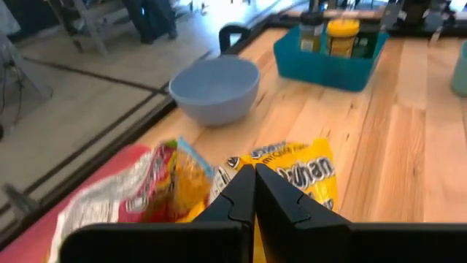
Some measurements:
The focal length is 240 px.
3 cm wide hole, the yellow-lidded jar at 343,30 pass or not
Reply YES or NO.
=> NO
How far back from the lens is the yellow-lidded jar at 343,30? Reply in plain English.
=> The yellow-lidded jar at 343,30 is at a depth of 37.5 cm.
